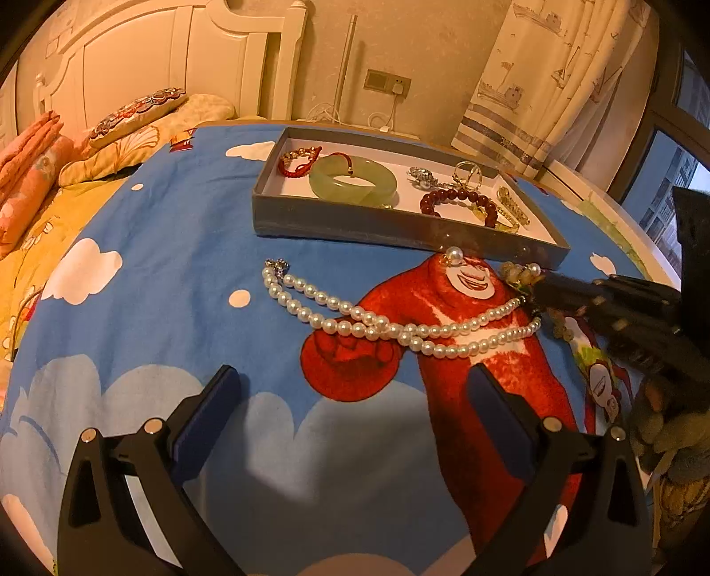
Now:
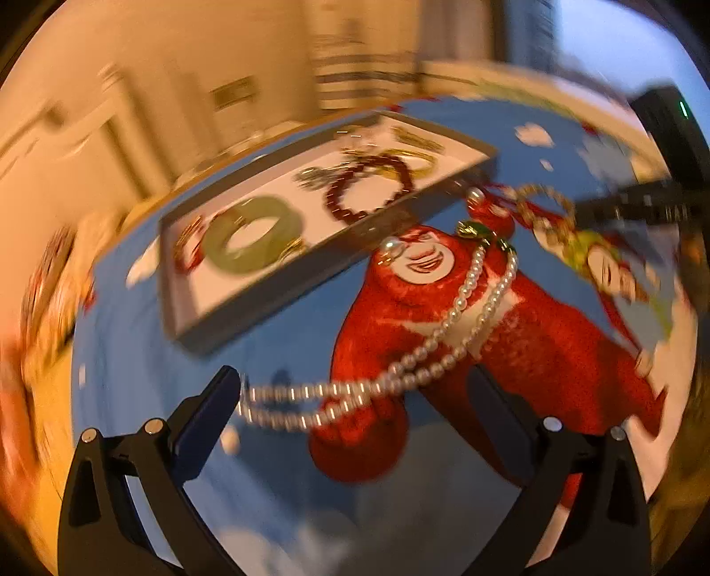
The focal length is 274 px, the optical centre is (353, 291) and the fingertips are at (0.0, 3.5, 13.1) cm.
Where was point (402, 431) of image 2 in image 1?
[387, 378]
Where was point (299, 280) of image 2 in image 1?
[377, 230]
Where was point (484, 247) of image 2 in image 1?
[520, 301]
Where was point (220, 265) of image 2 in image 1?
[321, 185]
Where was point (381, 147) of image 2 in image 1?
[484, 195]
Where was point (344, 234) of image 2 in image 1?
[425, 221]
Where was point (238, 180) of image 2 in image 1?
[365, 144]
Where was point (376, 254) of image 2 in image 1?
[440, 253]
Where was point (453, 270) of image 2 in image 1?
[489, 299]
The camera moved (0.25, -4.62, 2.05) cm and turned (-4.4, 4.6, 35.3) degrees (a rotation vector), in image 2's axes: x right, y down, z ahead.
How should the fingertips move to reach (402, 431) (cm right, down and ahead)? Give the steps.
In image 1: (387, 378)
Lens distortion: too large to triangulate
Depth by eye ≈ 11.3 cm
Right of the camera ≈ 2.3 cm
Down from the camera ≈ 6.4 cm
From the fingertips = (right, down, depth) - fingertips = (2.3, 6.4, 11.3) - (0.0, 3.5, 13.1) = (2.3, 2.9, -1.8) cm
Would closing now pinch that exact spot? no
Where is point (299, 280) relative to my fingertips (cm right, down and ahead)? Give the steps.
In image 1: (377, 230)
Lens distortion: small
With the camera's turn undone = (377, 230) rotated by (4.4, -4.6, -35.3) degrees = (310, 213)
Disparity in y = 213 - 280 = -67 px
Pixels from centre = 213 - 291 = -78 px
Depth = (focal length × move down - pixels from centre × move ahead) / disparity = (274 × (-4.62) - (-78) × 2.05) / (-67) = (-1265.88 - (-159.9)) / (-67) = -1105.98 / (-67) = 16.5 cm
Right of the camera = (x - centre x) × depth / focal length = (299 - 353) × 16.5 / 274 = -3.3 cm
Down from the camera = (y - centre y) × depth / focal length = (280 - 291) × 16.5 / 274 = -0.7 cm
From the fingertips = (right, down, depth) - fingertips = (-3.3, -0.7, 16.5) - (0.0, 3.5, 13.1) = (-3.3, -4.2, 3.4) cm
Would closing now pinch that exact spot? no
